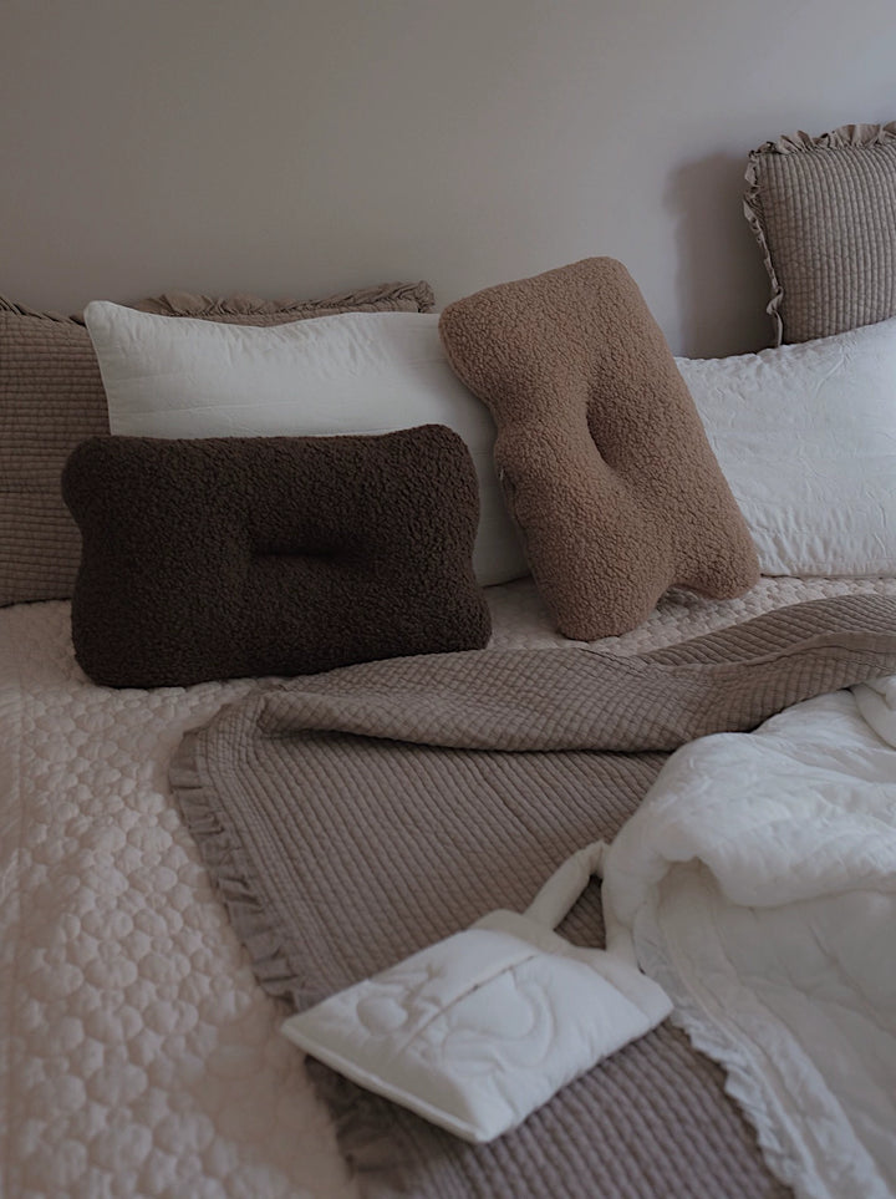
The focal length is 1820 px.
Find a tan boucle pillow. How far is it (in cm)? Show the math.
Pixel: (600, 448)
Opposite edges: (522, 280), (663, 590)
Size in pixels = sqrt((663 - 522)^2 + (590 - 280)^2) = 341 px
Actual size ≈ 43.8 cm
Distance = focal length * actual size / size in pixels = 1820 * 43.8 / 341 = 233.8 cm
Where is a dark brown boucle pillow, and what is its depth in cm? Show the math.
Pixel: (271, 555)
Opposite edges: (81, 567), (473, 537)
Size in pixels = sqrt((473 - 81)^2 + (567 - 537)^2) = 393 px
Actual size ≈ 46.5 cm
Distance = focal length * actual size / size in pixels = 1820 * 46.5 / 393 = 215.3 cm
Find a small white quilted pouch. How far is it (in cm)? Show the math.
Pixel: (488, 1014)
Opposite edges: (331, 1066), (637, 969)
Size in pixels = sqrt((637 - 331)^2 + (1066 - 969)^2) = 321 px
Actual size ≈ 27.4 cm
Distance = focal length * actual size / size in pixels = 1820 * 27.4 / 321 = 155.4 cm
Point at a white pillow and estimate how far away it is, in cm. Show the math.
Pixel: (301, 390)
Opposite edges: (92, 334), (492, 442)
Size in pixels = sqrt((492 - 92)^2 + (442 - 334)^2) = 414 px
Actual size ≈ 52.4 cm
Distance = focal length * actual size / size in pixels = 1820 * 52.4 / 414 = 230.4 cm
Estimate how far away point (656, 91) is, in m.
2.752
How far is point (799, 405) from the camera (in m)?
2.569
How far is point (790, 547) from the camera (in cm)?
246.8
